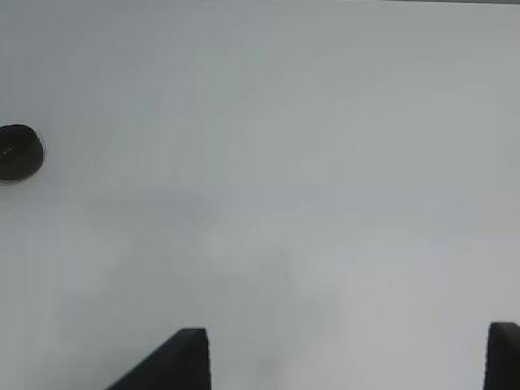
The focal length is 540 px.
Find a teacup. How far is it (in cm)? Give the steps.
Position in the image: (14, 153)
Edge pixels: (17, 125), (17, 182)
Span in pixels = 182 - 125 = 57 px
Physical span ≈ 4.7 cm
Distance = focal length * physical span / span in pixels = 540 * 4.7 / 57 = 44.5 cm
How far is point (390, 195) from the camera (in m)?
0.440
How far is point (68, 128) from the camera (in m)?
0.471
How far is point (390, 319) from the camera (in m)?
0.374
